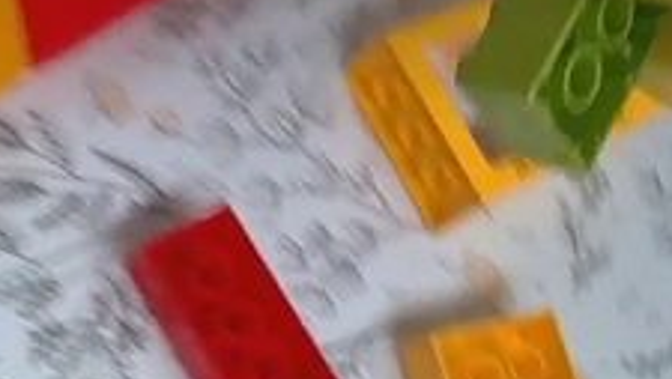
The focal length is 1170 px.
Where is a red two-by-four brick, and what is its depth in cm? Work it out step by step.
Pixel: (237, 335)
Edge pixels: (180, 356), (284, 292)
Size in pixels = √((284 - 180)² + (356 - 292)²) = 122 px
Real size ≈ 3.6 cm
Distance = focal length · real size / size in pixels = 1170 · 3.6 / 122 = 34.5 cm
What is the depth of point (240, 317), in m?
0.335
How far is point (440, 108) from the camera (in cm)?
37.4
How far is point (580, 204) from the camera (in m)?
0.420
